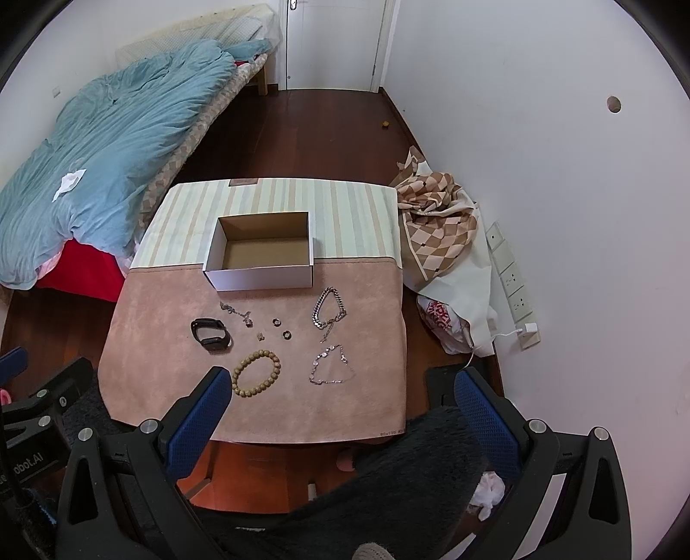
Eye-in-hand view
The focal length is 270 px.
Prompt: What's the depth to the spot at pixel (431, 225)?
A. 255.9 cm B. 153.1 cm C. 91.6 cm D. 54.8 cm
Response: C

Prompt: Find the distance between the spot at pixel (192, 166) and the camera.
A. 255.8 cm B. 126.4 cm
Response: B

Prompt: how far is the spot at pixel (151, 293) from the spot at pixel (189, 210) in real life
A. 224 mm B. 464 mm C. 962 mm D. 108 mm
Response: A

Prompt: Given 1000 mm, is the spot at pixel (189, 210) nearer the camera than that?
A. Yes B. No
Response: A

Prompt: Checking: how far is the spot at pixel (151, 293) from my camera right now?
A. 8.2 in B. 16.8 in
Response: B

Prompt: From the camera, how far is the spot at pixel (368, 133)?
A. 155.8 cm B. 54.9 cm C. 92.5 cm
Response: A

